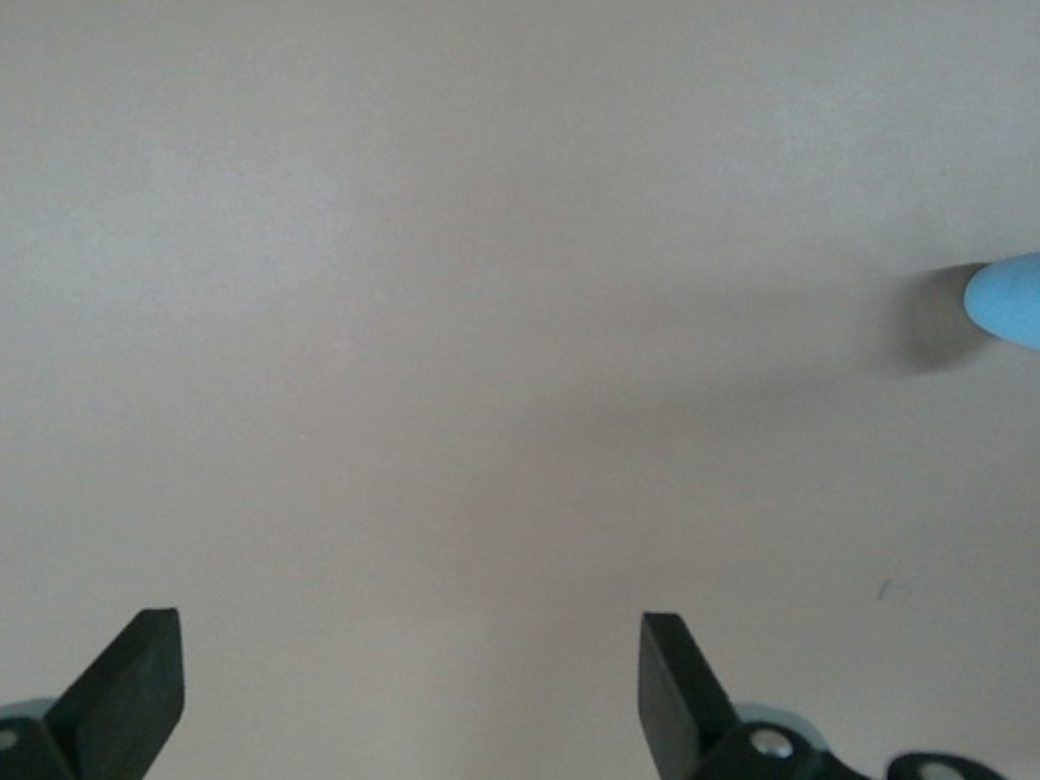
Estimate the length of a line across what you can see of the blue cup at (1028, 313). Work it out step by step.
Physical size ~ 6.7 cm
Opposite edges: (1028, 255), (1028, 345)
Apparent size = 345 - 255 = 90 px
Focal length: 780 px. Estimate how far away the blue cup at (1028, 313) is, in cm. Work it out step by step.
Depth = focal length * physical size / apparent size = 780 * 6.7 / 90 = 58.1 cm
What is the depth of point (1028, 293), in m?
0.54
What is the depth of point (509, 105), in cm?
59.2
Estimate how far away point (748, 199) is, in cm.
60.2
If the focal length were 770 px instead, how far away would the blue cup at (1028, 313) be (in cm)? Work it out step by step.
Depth = focal length * physical size / apparent size = 770 * 6.7 / 90 = 57.3 cm
